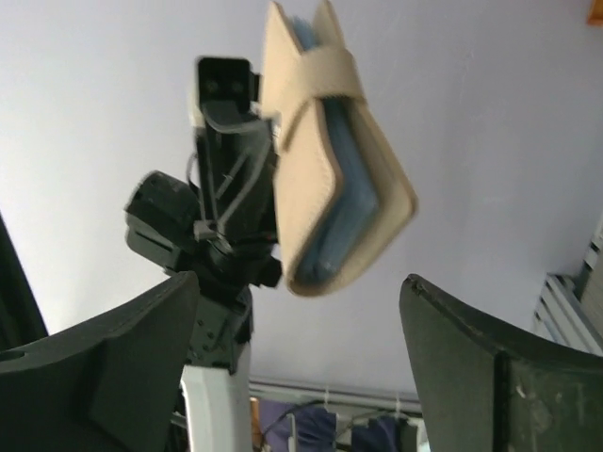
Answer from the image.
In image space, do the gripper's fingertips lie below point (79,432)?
No.
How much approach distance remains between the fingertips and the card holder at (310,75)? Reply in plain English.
That'd be 42 millimetres.
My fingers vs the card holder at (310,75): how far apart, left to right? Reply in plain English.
For the card holder at (310,75): 5 millimetres right.
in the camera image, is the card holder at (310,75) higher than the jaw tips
Yes.
